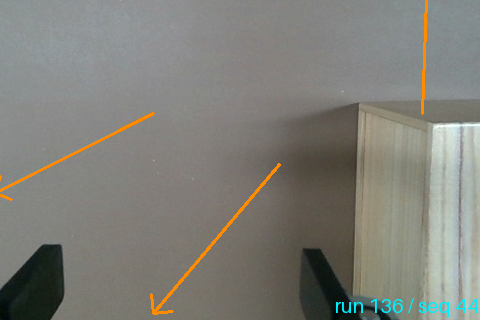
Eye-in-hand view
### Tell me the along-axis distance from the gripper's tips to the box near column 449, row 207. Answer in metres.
0.236

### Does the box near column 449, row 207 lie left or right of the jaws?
right

